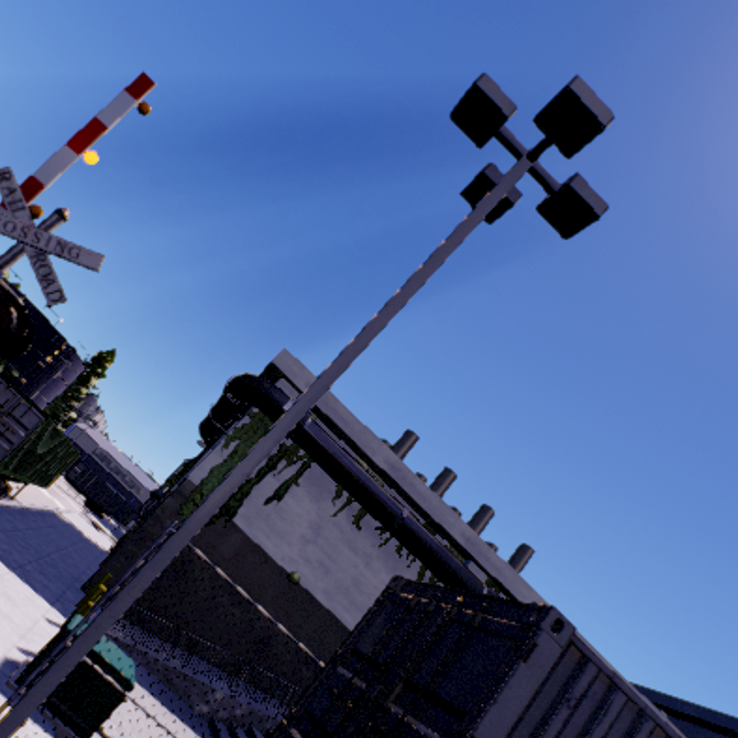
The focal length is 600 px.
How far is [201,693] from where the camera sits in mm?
15387

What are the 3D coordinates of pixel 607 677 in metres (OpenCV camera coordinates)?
(1.56, 2.06, 3.97)

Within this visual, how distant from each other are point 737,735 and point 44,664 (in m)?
38.0

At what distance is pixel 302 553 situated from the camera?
2090 cm

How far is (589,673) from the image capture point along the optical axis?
393 centimetres

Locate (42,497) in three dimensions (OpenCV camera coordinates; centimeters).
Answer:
(-2197, 865, 3689)

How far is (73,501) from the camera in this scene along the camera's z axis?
61.4m

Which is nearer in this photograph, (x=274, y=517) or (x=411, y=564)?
(x=274, y=517)

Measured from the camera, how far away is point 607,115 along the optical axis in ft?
26.1

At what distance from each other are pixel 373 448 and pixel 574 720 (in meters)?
18.1

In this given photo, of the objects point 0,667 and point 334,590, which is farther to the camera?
point 334,590

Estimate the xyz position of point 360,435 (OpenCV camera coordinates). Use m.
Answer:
(-0.42, 2.55, 21.78)

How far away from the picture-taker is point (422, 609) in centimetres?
523

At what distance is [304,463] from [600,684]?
18199mm

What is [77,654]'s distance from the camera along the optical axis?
5.33 m

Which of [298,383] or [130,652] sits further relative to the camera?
[298,383]

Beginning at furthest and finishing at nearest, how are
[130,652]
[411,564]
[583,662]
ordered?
1. [411,564]
2. [130,652]
3. [583,662]

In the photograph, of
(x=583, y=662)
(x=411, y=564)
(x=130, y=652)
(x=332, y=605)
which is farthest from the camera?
(x=411, y=564)

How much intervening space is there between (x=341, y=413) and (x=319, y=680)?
1622cm

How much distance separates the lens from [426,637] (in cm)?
479

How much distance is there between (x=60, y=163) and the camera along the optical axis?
27.1ft

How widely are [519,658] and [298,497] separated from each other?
18226 mm

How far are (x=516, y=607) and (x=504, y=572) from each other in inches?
775
